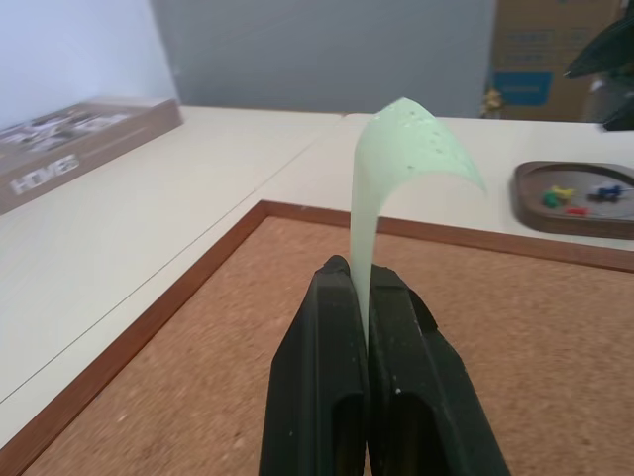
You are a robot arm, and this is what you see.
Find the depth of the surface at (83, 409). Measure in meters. 0.181m.
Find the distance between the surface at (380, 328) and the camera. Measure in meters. 0.065m.
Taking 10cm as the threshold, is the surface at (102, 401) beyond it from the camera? Yes.
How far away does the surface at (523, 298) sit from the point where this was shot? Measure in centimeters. 20.4cm.
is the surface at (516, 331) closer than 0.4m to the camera Yes.
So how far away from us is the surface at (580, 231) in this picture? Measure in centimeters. 26.1cm.
